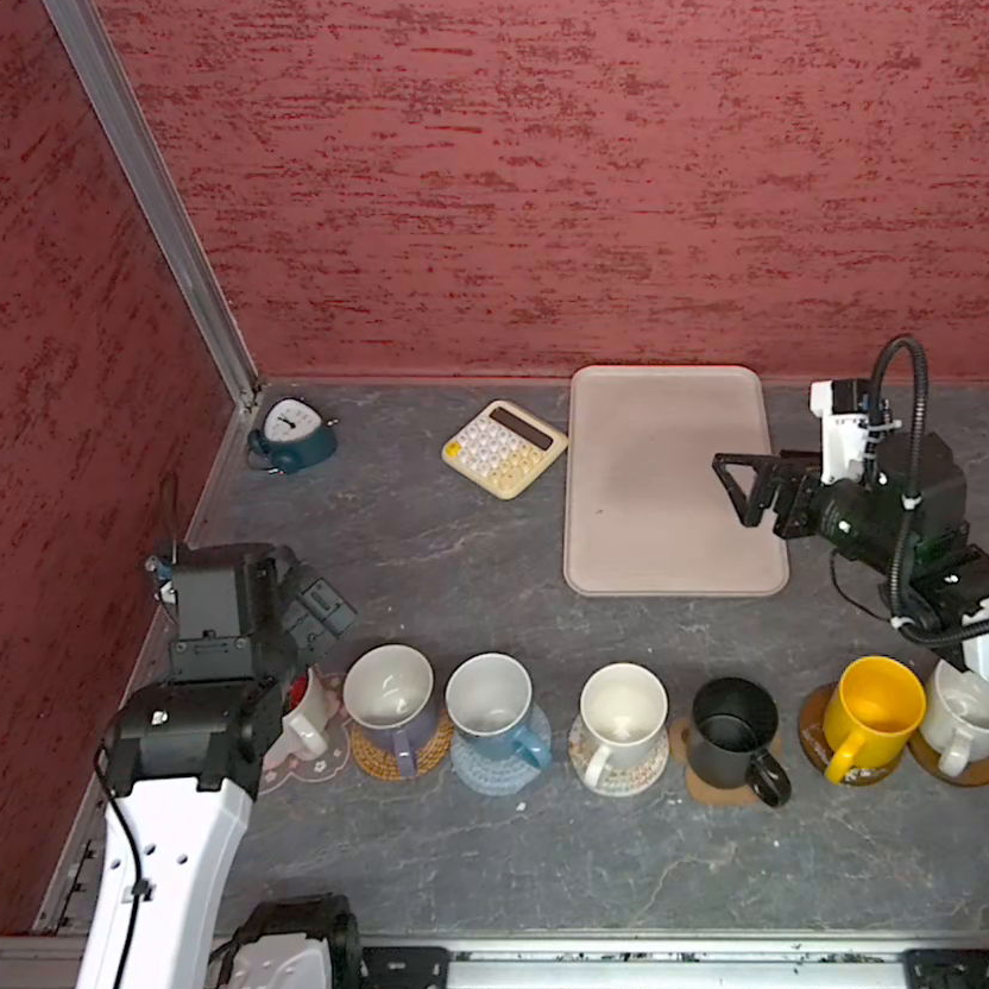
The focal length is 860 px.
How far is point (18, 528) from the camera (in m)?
0.814
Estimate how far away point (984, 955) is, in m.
0.772
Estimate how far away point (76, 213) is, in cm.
90.3
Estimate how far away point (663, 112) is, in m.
0.942
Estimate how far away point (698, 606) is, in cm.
101.4
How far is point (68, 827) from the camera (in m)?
0.900
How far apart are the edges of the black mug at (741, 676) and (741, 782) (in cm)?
10.6
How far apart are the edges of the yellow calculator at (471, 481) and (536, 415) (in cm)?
12.8
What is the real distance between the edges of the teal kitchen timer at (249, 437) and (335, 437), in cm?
11.2
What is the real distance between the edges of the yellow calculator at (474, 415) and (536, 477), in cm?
13.1
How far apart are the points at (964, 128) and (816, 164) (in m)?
0.164
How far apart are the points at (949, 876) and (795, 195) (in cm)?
75.1
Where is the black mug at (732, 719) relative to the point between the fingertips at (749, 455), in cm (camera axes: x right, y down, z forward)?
-0.8, 27.6, 6.1
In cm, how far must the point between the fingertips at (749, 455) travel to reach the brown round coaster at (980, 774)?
40.1
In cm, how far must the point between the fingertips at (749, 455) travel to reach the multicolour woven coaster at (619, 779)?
35.4
